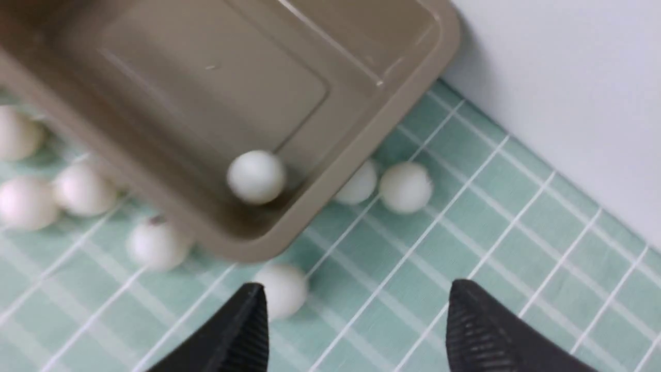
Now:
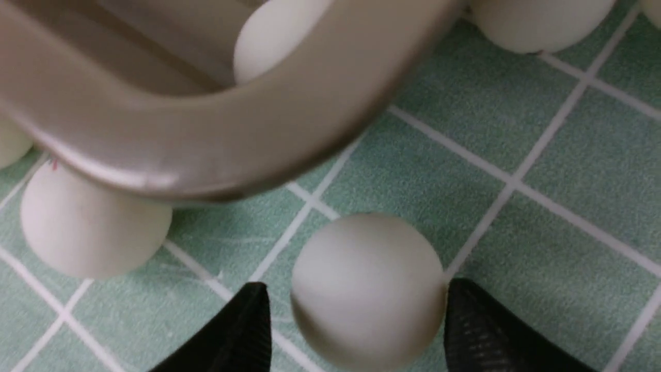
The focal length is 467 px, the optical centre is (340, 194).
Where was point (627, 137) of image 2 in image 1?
[369, 230]
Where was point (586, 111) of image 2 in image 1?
[356, 218]
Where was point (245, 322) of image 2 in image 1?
on the gripper
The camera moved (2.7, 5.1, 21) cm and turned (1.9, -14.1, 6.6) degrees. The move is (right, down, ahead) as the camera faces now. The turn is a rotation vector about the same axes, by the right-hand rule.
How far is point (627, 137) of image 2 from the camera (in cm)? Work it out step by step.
In image 1: (369, 230)
Lens distortion: small
Without the rotation = (369, 230) rotated by (-1.9, 14.1, -6.6) degrees = (494, 237)
Shift in x = 494 - 627 = -133 px
Pixels from centre = 494 - 340 = 154 px
Depth = (focal length * move right - pixels from centre * move ahead) / shift = (467 * 2.7 - 154 * 21) / (-133) = (1260.9 - 3234) / (-133) = -1973.1 / (-133) = 14.8 cm
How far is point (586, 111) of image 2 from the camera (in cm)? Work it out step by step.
In image 1: (356, 218)
Lens distortion: small
Without the rotation = (356, 218) rotated by (-1.9, 14.1, -6.6) degrees = (478, 226)
Shift in y = 226 - 111 = 115 px
Pixels from centre = 226 - 194 = 32 px
Depth = (focal length * move down - pixels from centre * move ahead) / shift = (467 * 5.1 - 32 * 21) / 115 = (2381.7 - 672) / 115 = 1709.7 / 115 = 14.9 cm
